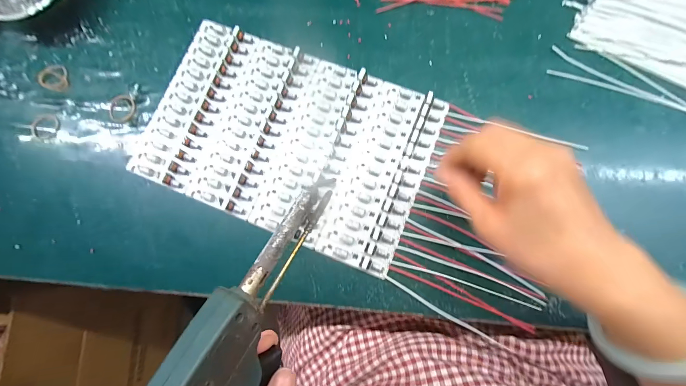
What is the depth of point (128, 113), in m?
0.352
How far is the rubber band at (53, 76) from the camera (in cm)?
36.6
